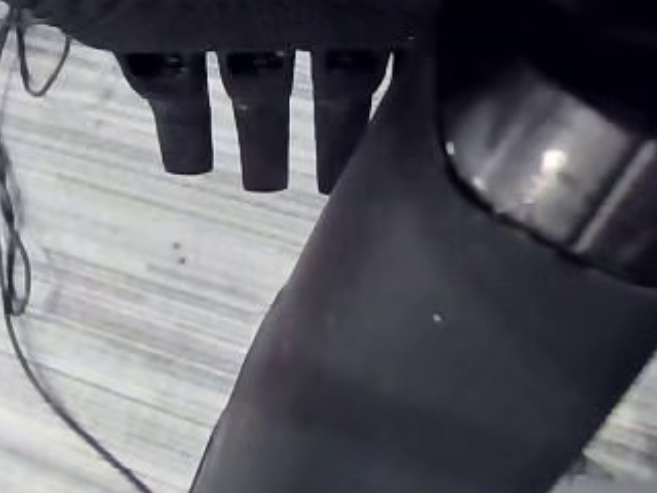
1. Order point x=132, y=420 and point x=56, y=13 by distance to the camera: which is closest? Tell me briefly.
Depth-wise, of point x=132, y=420 and point x=56, y=13, the nearer is point x=56, y=13.
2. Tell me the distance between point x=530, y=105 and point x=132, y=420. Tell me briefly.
The distance separating point x=530, y=105 and point x=132, y=420 is roughly 27.2 inches.
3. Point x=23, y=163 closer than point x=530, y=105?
no
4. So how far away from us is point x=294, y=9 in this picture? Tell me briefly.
The z-distance from the camera to point x=294, y=9 is 2.7 inches.
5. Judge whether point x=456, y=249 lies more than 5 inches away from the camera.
no
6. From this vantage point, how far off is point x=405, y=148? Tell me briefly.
The camera sees point x=405, y=148 at a depth of 2.5 inches.
